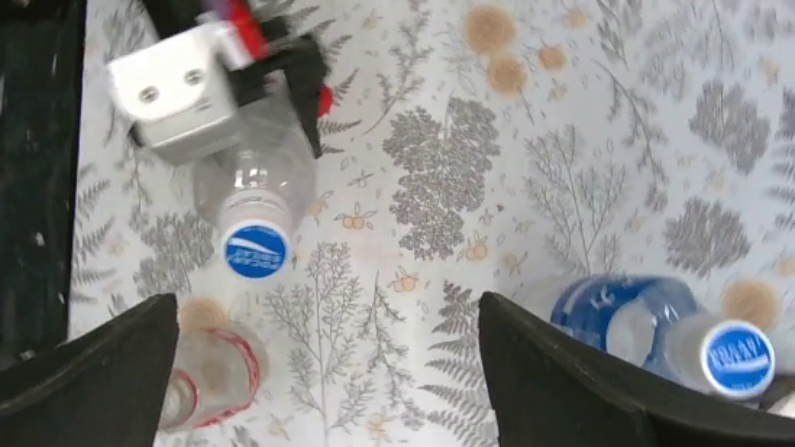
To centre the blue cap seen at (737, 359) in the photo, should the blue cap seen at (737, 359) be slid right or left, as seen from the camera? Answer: left
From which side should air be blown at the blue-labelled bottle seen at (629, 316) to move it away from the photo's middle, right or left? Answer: left
